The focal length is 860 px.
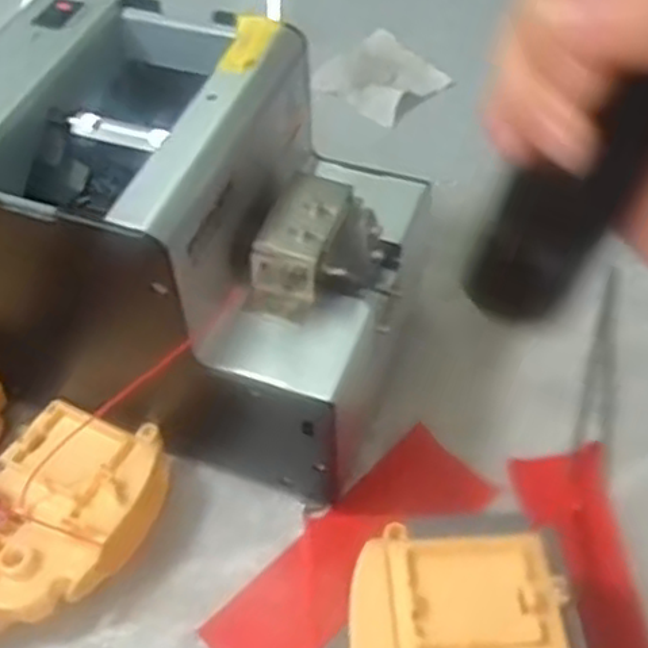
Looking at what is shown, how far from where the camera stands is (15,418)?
1.279ft

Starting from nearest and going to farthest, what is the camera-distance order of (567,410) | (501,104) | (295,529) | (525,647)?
(501,104)
(525,647)
(295,529)
(567,410)

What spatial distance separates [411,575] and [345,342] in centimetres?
8.7

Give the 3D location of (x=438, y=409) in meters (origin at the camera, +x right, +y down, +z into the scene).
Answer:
(0.052, 0.039, 0.394)

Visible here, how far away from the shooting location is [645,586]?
344mm

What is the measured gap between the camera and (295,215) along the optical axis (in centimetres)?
33.4

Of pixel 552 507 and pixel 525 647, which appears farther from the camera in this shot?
pixel 552 507

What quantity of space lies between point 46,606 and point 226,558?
0.073 meters

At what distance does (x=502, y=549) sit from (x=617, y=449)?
114mm

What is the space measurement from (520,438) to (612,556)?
0.204 ft

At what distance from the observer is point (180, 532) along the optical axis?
36.2 centimetres

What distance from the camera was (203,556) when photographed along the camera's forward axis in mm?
355

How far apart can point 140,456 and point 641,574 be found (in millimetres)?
205

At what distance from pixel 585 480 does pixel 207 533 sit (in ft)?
0.532

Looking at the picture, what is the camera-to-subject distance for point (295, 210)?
1.099ft

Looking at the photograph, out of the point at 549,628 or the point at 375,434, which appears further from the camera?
the point at 375,434

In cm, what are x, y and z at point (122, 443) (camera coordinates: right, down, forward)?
(-8.4, 5.0, 35.5)

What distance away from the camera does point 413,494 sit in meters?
0.369

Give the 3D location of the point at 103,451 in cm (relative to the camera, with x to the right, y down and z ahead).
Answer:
(-9.1, 5.2, 35.2)

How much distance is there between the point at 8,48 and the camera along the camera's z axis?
1.113ft

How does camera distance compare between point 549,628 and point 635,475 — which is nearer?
point 549,628

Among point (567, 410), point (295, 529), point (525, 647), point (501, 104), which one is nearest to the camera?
point (501, 104)

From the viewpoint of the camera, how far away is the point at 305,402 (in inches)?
12.28
